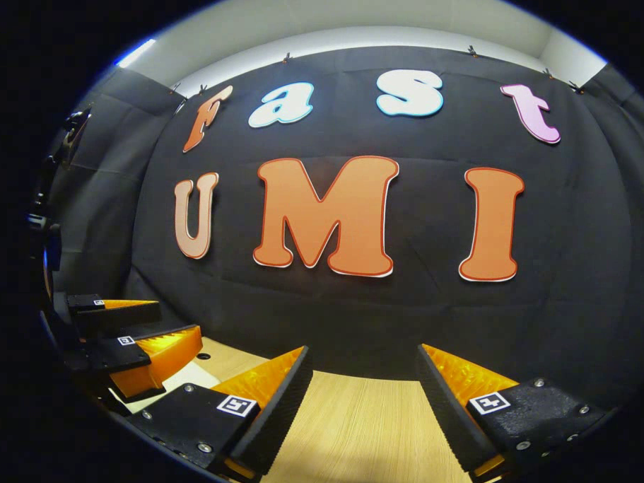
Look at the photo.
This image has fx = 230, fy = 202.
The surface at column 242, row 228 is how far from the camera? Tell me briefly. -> 0.588 m.
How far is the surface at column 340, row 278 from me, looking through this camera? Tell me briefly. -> About 0.504 m.
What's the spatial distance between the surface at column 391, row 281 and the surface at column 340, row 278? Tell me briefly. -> Straight line: 0.114 m.
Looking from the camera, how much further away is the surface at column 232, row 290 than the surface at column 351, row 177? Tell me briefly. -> About 0.125 m further away.
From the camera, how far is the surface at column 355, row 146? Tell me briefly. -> Depth: 0.502 m.
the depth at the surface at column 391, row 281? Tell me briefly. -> Around 0.469 m.
